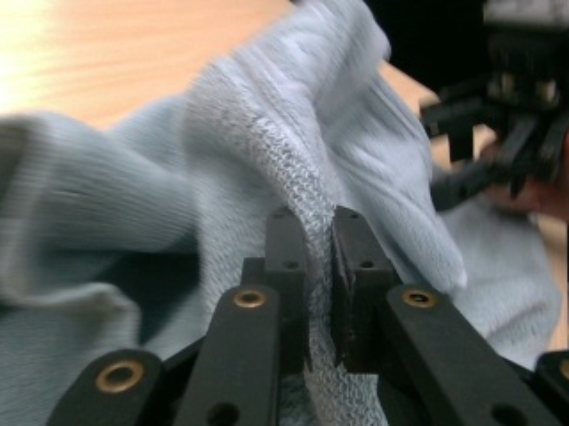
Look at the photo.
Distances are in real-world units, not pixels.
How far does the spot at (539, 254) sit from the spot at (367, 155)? The spot at (367, 155) and the spot at (539, 254) are 8.5 inches apart.
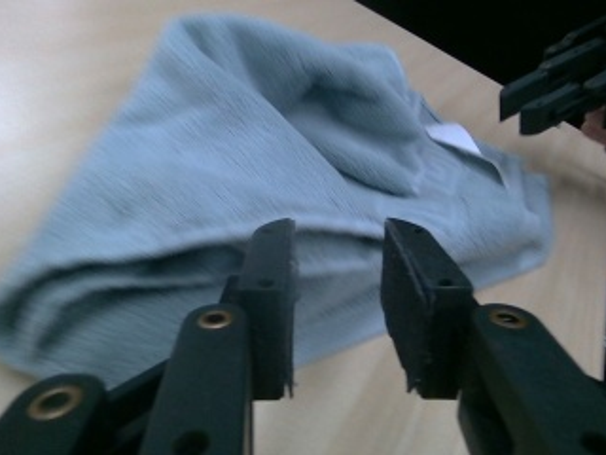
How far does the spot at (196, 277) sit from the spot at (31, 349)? The spot at (31, 349) and the spot at (196, 277) are 2.4 inches apart.
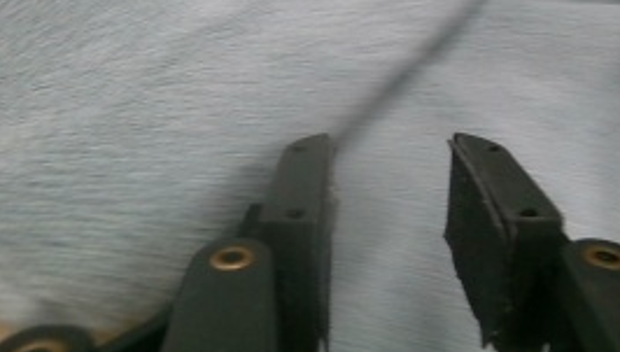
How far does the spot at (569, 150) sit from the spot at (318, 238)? The spot at (318, 238) and the spot at (569, 150) are 5.2 inches apart.
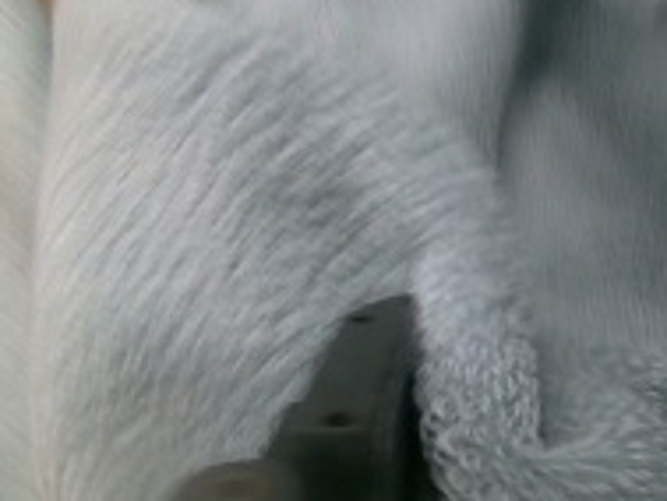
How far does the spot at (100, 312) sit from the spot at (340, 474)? The spot at (340, 474) and the spot at (100, 312) are 3.1 inches apart.
